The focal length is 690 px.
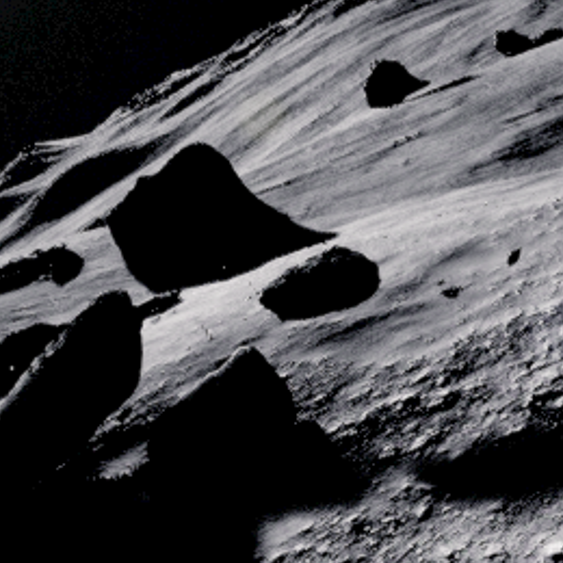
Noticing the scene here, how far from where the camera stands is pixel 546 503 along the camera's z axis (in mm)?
3218

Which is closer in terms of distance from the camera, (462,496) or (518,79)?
(462,496)

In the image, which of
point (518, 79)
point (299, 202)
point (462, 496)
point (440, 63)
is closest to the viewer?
point (462, 496)

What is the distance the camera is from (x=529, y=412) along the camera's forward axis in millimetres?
4060

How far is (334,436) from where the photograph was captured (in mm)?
4878

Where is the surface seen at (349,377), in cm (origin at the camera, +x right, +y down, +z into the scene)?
(61, 77, 583)

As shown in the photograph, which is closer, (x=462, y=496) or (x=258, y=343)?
(x=462, y=496)

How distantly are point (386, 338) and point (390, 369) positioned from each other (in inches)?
30.4

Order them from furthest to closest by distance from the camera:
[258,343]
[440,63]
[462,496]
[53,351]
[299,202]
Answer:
1. [440,63]
2. [299,202]
3. [258,343]
4. [53,351]
5. [462,496]

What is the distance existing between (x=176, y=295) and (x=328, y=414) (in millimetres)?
6199

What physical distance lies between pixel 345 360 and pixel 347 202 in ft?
30.7

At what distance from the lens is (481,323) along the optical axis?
5779 mm

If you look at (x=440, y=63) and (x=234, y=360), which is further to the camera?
(x=440, y=63)

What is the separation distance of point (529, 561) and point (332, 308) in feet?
9.31

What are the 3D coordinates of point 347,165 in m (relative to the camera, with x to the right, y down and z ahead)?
(1.98, -3.35, 19.45)

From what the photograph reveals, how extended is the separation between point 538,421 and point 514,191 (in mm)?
7236

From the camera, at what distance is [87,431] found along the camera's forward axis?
19.6ft

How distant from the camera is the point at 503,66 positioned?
25.4 m

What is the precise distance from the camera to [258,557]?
3867 millimetres

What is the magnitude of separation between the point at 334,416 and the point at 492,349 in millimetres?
1285

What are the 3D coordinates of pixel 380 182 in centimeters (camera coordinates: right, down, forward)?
(237, -233, 1581)

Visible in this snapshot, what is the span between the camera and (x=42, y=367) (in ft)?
21.6

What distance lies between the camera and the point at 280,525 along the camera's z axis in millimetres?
4082
